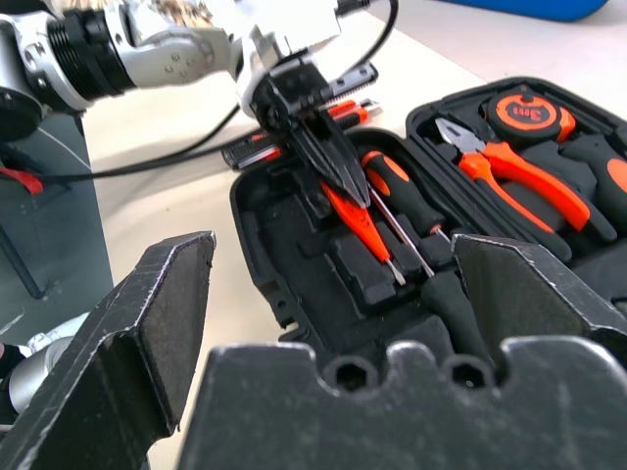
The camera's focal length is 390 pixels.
Camera distance of the spot at pixel [270, 45]? A rough figure will do.
23 centimetres
How far from the camera would you say the spot at pixel [95, 92] is? A rough figure will do.
28 centimetres
What's the camera's distance to the spot at pixel [77, 16]? A rough figure will do.
26 centimetres
